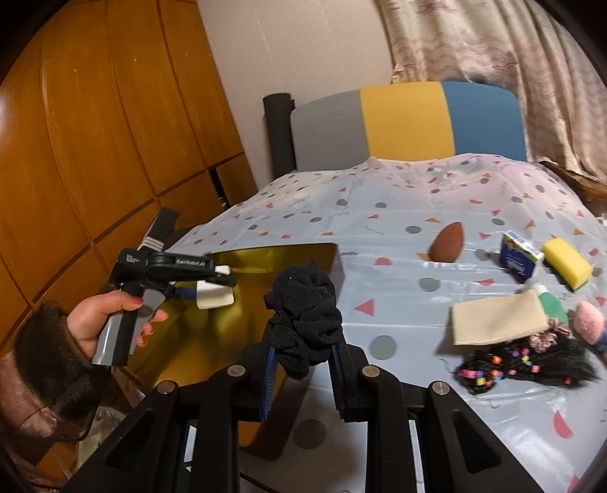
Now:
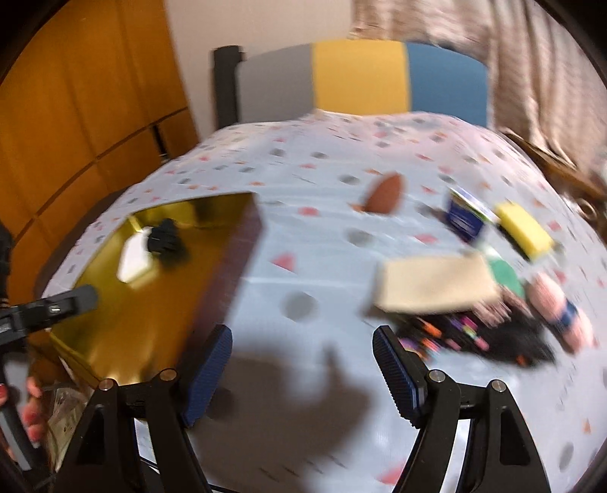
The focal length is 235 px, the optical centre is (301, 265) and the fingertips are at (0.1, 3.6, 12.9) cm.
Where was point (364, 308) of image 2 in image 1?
[441, 347]
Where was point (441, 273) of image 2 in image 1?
[501, 311]
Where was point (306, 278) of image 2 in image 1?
[388, 322]
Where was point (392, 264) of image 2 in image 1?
[461, 307]
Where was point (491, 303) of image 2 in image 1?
[541, 331]
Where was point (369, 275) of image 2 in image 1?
[443, 318]
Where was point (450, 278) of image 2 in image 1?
[509, 314]
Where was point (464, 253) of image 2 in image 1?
[518, 291]
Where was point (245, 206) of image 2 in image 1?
[333, 257]
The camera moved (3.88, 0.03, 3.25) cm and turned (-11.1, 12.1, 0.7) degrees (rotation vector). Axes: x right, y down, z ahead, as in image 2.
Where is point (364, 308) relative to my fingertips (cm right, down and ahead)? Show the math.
Match in image 1: (441, 347)
Lens distortion: too large to triangulate
Depth by eye ≈ 21.1 cm
Right of the camera ≈ 5.9 cm
Down from the camera ≈ 4.0 cm
Offset = (right, down, depth) - fingertips = (5.9, 4.0, 21.1) - (0.1, 3.6, 12.9) = (5.8, 0.4, 8.2) cm
Between the fingers? no
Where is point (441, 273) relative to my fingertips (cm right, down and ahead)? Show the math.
Match in image 1: (501, 311)
Lens distortion: too large to triangulate
Depth by eye ≈ 18.1 cm
Right of the camera ≈ 12.4 cm
Down from the camera ≈ 0.7 cm
Offset = (right, down, depth) - fingertips = (12.4, 0.7, 18.1) - (0.1, 3.6, 12.9) = (12.3, -2.9, 5.2) cm
Between the fingers? no
